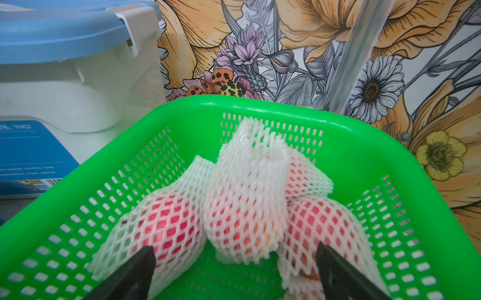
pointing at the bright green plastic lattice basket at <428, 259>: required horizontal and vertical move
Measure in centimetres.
Right by 11.8 centimeters, then down by 1.1 centimeters.
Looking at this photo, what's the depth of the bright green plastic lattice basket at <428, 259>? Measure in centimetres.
10.3 centimeters.
